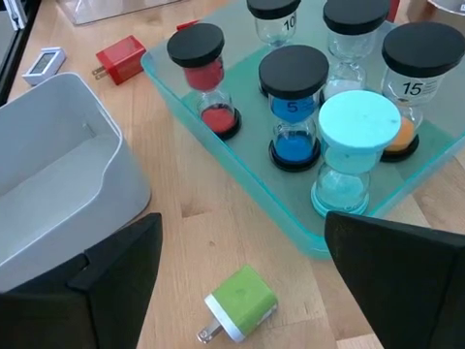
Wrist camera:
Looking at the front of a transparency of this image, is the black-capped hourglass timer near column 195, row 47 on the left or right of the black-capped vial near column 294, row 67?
left

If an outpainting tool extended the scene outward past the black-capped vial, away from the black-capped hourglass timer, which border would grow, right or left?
right

